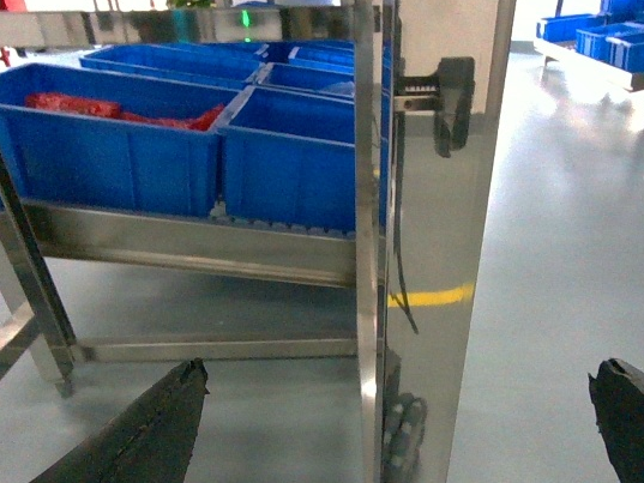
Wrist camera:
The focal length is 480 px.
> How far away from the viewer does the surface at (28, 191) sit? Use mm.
That's 895 mm.
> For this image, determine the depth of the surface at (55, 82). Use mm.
Close to 1120 mm.
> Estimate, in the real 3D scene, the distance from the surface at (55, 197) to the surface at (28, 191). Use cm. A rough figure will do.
I'd say 4 cm.
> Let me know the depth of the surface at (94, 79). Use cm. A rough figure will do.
Its depth is about 112 cm.
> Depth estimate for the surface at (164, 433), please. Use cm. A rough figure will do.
I'd estimate 8 cm.
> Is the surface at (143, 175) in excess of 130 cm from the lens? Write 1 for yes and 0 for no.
0
